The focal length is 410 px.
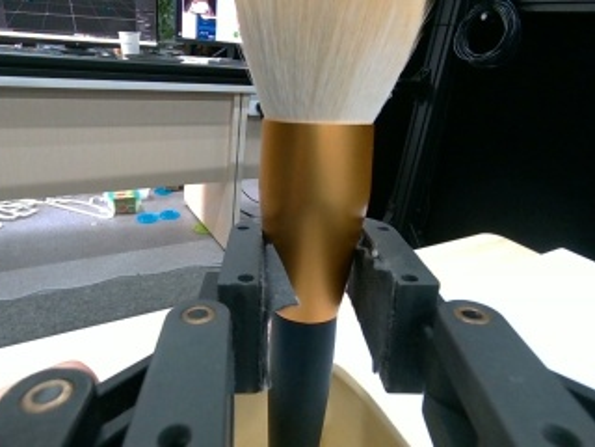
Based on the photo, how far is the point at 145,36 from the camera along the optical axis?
1693mm

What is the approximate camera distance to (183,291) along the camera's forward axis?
1.516 m

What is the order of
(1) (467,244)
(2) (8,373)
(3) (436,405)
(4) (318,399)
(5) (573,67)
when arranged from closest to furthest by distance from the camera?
(3) (436,405) < (4) (318,399) < (2) (8,373) < (1) (467,244) < (5) (573,67)

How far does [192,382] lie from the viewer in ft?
0.184

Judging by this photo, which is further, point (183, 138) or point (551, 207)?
point (183, 138)

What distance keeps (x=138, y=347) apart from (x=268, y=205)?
28.6cm

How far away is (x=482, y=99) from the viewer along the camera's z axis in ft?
3.857

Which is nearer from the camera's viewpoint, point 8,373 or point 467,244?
point 8,373

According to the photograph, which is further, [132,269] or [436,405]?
[132,269]

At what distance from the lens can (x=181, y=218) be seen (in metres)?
2.055

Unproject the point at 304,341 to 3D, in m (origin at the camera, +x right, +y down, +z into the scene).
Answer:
(0.002, 0.033, 0.111)

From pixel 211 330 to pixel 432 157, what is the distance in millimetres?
1363

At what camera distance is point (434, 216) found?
1407mm

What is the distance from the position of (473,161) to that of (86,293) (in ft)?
4.587

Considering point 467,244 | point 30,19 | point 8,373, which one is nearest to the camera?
point 8,373

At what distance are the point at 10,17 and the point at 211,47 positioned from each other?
966 millimetres

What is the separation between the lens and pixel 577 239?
1.034 metres

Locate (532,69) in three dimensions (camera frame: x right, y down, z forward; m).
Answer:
(0.597, -0.390, 1.050)

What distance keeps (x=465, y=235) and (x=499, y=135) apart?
1.080 ft

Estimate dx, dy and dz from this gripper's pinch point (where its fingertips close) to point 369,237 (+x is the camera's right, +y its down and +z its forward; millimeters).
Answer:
(15, -4, -6)

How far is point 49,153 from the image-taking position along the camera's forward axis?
1.278 m

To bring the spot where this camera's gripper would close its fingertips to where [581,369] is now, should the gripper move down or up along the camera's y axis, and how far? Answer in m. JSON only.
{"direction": "down", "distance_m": 0.108}

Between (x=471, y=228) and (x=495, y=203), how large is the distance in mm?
117

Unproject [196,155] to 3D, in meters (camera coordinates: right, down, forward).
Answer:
(-0.388, -0.259, 1.525)

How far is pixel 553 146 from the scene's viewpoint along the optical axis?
1.040 m

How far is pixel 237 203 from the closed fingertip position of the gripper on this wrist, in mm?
1574

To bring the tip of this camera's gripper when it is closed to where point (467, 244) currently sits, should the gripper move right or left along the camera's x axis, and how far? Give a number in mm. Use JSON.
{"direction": "right", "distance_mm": 221}
